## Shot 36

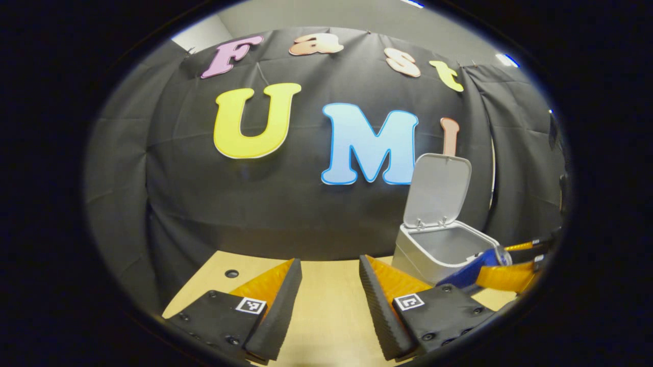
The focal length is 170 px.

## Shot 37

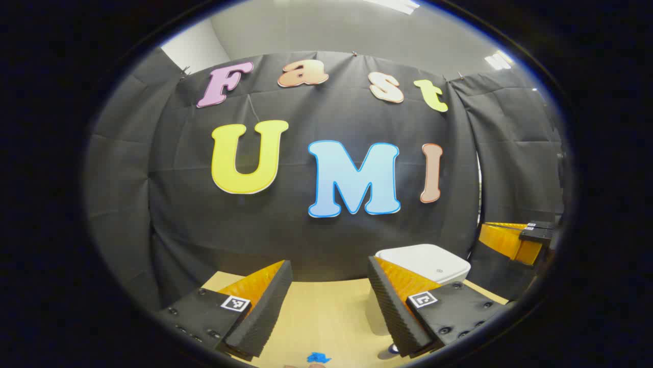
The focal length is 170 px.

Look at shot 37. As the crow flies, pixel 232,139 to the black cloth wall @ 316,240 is 0.507 m.
